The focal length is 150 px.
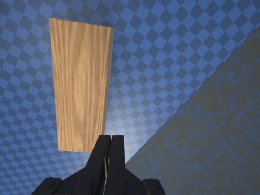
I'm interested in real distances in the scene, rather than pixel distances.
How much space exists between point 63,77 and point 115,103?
0.245 ft

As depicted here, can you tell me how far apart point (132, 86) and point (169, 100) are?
0.162 ft

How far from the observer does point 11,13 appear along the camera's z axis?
0.138 metres

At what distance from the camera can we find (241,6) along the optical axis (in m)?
0.143

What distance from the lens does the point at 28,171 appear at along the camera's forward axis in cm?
22.4

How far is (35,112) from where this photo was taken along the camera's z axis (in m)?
0.182

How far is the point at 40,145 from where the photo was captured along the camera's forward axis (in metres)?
0.204

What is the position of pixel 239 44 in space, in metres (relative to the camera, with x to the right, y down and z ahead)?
(0.117, -0.057, 0.157)

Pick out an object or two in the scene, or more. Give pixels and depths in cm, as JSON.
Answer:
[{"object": "block", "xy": [80, 81], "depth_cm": 12.3}]

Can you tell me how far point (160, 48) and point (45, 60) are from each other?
12.4cm

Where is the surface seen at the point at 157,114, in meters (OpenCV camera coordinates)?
(0.036, 0.022, 0.190)

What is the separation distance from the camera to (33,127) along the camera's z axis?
0.192m

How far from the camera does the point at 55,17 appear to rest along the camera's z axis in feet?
0.462

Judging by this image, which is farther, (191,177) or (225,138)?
(191,177)

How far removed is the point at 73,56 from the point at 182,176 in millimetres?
1519

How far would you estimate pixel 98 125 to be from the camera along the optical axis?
0.142m

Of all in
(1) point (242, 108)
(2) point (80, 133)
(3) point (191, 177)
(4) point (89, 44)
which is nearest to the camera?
(4) point (89, 44)

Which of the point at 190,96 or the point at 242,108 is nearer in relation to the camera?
the point at 190,96
